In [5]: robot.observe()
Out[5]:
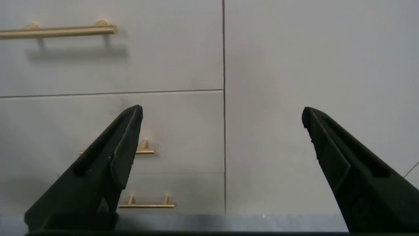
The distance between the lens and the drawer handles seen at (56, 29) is 255 mm.
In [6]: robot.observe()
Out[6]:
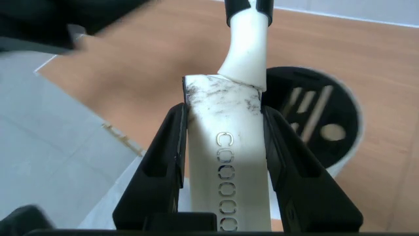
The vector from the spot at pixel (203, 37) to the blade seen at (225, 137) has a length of 631 mm.
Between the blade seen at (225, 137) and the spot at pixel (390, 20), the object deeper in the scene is the spot at pixel (390, 20).
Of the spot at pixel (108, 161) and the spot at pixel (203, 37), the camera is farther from the spot at pixel (108, 161).
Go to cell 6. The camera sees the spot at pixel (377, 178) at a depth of 339 mm.
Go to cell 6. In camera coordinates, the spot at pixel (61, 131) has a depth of 963 mm.
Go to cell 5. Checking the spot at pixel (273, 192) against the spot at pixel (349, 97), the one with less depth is the spot at pixel (349, 97).
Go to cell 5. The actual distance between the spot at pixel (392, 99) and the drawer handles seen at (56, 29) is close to 497 mm.
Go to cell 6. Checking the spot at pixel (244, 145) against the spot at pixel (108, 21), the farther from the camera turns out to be the spot at pixel (108, 21).
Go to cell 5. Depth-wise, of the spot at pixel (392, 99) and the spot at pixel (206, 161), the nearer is the spot at pixel (392, 99).
